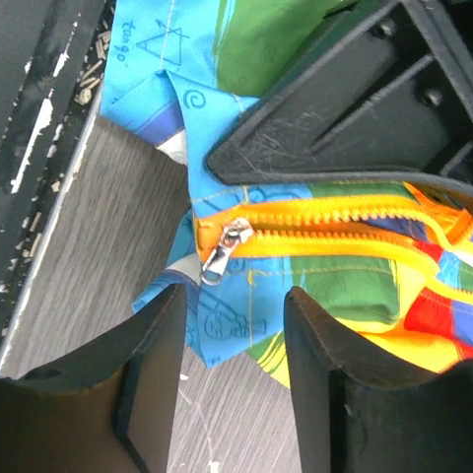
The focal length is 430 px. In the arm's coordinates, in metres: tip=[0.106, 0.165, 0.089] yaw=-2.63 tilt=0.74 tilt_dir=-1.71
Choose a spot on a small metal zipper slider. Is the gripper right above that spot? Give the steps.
Small metal zipper slider: at (238, 232)
Where the gripper would land: (215, 280)
Gap right in the picture ≈ 0.007 m
Gap up in the picture ≈ 0.019 m
Picture right, in the arm's axes = (cos(yaw), sin(yaw)) = (cos(-2.63), sin(-2.63)) = (-0.872, -0.490)
Picture up, in the arm's axes = (-sin(yaw), cos(yaw)) = (0.490, -0.872)
Move = gap right · picture right + gap up · picture up = 0.007 · (-0.872, -0.490) + 0.019 · (0.490, -0.872) = (0.003, -0.020) m
Target = tip + move = (0.106, 0.165) + (0.003, -0.020) = (0.109, 0.145) m
Distance to move = √(0.003² + (-0.020)²) = 0.02022 m
Lined up (within 0.02 m)? 0.02022 ≥ 0.02, so no
